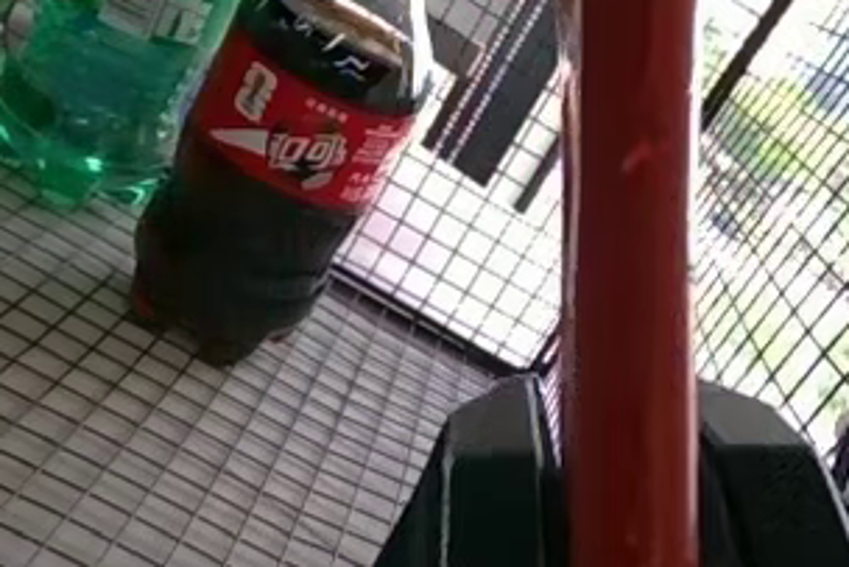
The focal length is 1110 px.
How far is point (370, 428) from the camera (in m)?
0.36
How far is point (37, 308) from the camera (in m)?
0.32
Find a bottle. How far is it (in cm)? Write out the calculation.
Position in the image: (308, 101)
Edges: (214, 66), (397, 155)
Apparent size = √((397 − 214)² + (155 − 66)²) = 203 px
Physical size ≈ 5.7 cm
Distance = focal length × physical size ÷ apparent size = 1110 × 5.7 ÷ 203 = 31.2 cm
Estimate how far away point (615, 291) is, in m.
0.06
